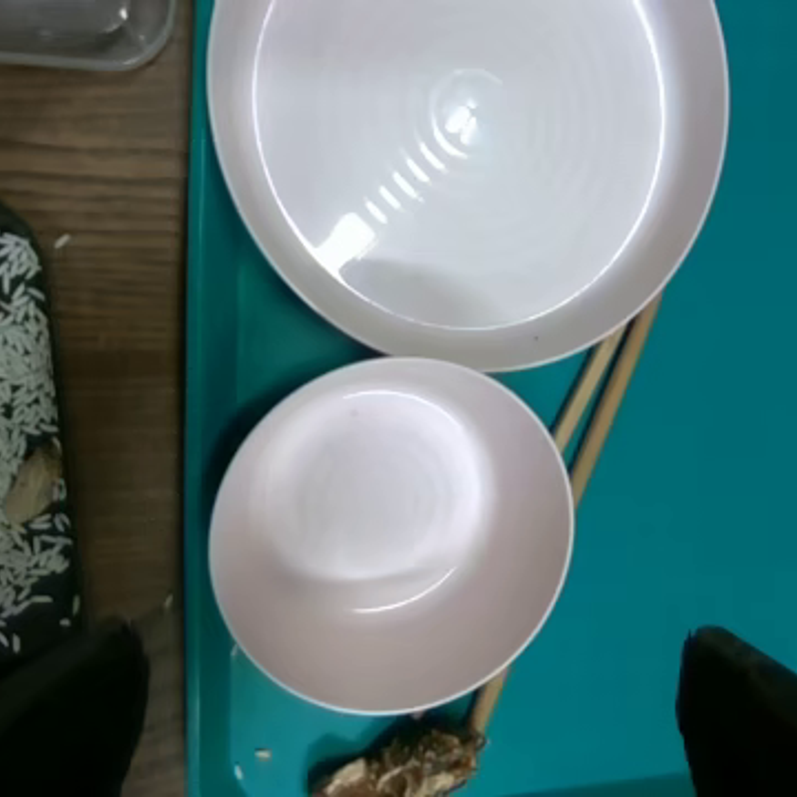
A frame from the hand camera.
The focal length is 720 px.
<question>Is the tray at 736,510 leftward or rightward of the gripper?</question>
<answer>Right, I think.</answer>
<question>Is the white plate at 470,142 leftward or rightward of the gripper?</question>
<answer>Right, I think.</answer>
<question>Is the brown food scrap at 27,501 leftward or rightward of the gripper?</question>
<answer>Left, I think.</answer>
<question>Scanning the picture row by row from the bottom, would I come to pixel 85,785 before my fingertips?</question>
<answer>Yes.</answer>
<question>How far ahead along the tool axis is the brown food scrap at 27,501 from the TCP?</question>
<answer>Roughly 13.2cm.</answer>
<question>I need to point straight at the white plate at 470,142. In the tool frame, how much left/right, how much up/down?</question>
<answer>You'd move 2.0cm to the right and 4.1cm up.</answer>
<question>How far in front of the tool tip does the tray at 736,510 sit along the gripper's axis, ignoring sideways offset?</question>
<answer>19.4cm ahead.</answer>
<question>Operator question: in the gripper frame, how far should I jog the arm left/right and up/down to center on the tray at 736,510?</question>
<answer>The gripper should go 14.2cm to the right and 11.1cm down.</answer>
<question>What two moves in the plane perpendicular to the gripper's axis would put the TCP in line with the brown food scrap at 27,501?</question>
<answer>Go 13.2cm to the left and 6.6cm down.</answer>
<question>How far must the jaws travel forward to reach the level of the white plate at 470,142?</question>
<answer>About 20.7cm, forward only.</answer>
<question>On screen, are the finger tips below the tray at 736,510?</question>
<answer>Yes.</answer>
